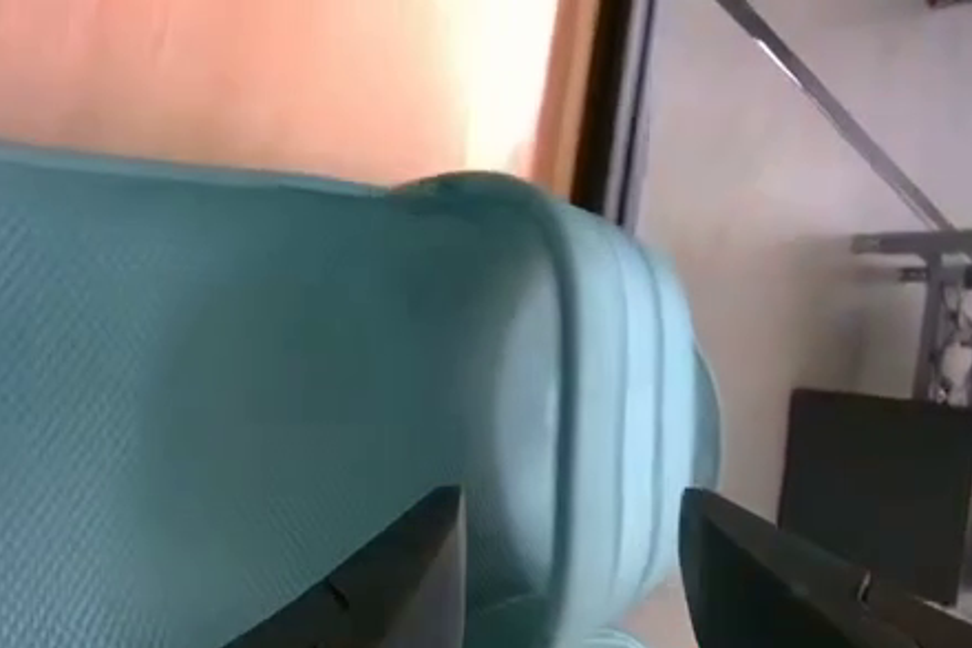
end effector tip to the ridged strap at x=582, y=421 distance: 4cm
